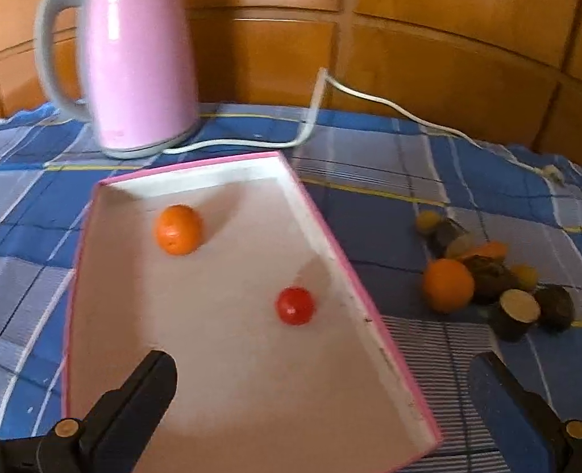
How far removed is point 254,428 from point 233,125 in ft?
1.253

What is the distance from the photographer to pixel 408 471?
0.493 ft

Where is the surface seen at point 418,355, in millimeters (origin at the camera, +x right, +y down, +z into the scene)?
(83, 78, 211)

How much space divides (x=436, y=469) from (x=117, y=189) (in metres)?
0.341

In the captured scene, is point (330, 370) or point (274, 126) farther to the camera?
point (274, 126)

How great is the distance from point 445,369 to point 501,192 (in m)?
0.283

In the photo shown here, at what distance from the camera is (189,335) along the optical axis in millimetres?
212

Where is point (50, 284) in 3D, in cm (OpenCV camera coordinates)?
(-20.2, 3.7, 24.0)

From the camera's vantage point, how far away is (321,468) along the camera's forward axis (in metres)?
0.152

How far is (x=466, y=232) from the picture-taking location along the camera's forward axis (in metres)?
0.276

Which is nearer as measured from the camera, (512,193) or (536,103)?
(512,193)

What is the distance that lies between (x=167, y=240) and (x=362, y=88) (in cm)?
39.7

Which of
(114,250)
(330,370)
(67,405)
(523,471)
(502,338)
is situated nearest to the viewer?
(523,471)

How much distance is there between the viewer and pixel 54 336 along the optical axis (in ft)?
0.665

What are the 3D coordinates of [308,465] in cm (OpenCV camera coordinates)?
(0.7, 11.9, 15.3)

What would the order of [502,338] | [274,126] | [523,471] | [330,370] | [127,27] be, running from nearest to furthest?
[523,471] < [330,370] < [502,338] < [127,27] < [274,126]

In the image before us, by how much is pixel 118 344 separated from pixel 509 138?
0.627m

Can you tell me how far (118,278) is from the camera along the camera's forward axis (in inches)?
9.64

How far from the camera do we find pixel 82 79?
33.0cm

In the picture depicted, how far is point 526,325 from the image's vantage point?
206 millimetres

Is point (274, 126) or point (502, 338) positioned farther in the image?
point (274, 126)

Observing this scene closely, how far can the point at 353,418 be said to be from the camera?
175mm
